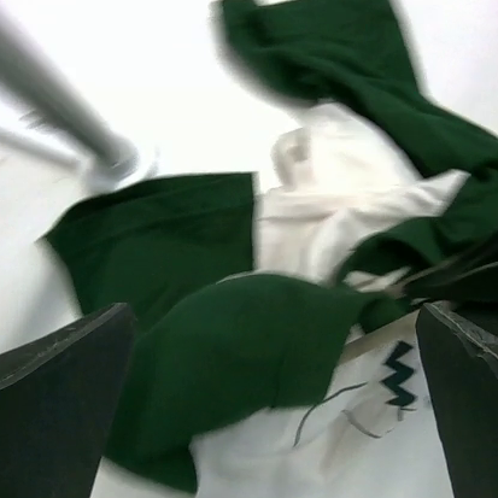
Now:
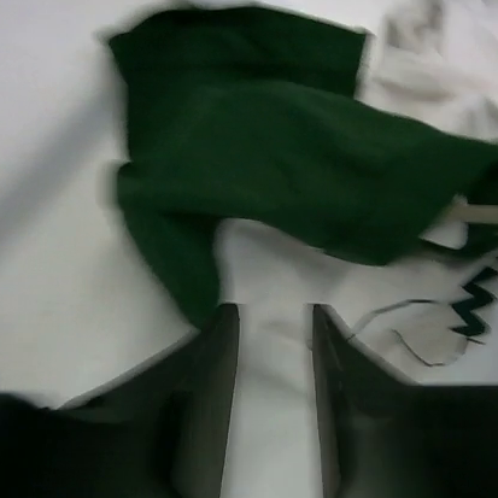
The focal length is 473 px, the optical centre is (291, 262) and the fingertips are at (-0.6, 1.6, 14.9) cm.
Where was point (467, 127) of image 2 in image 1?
[345, 234]
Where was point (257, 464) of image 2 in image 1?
out of view
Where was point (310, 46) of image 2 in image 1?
[209, 196]
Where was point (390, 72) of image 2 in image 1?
[274, 210]
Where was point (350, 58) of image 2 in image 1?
[244, 195]
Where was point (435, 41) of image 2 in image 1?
[309, 169]
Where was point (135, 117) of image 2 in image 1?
[81, 294]
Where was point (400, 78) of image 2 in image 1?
[285, 213]
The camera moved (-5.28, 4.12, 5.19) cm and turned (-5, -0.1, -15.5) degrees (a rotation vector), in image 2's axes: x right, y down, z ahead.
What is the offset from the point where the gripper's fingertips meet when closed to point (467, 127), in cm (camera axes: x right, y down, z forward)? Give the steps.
Match in image 1: (345, 234)
Lens distortion: small
Corrected for the turn = (345, 234) rotated by (5, 0.1, 15.5) degrees = (357, 209)
Shift in x = 357 - 467 = -110 px
Pixels from centre = 357 - 291 = 66 px
Depth = (focal length * move right - pixels from centre * move ahead) / shift = (473 * (-5.28) - 66 * 5.19) / (-110) = (-2497.44 - 342.54) / (-110) = -2839.98 / (-110) = 25.8 cm
Right of the camera = (x - centre x) * depth / focal length = (467 - 291) * 25.8 / 473 = 9.6 cm
Down from the camera = (y - centre y) * depth / focal length = (127 - 262) * 25.8 / 473 = -7.4 cm
Offset = (right, down, depth) - fingertips = (9.6, -7.4, 25.8) - (-0.6, 1.6, 14.9) = (10.2, -9.0, 10.9) cm
Would the fingertips close on that exact spot? no
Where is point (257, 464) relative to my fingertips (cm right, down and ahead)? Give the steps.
Match in image 1: out of view, so can't triangulate
Estimated depth ≈ 31.9 cm
Right of the camera ≈ -2.3 cm
Down from the camera ≈ 13.8 cm
Offset = (right, down, depth) - fingertips = (-2.3, 13.8, 31.9) - (-0.6, 1.6, 14.9) = (-1.7, 12.2, 17.0) cm
Would the fingertips close on that exact spot? no
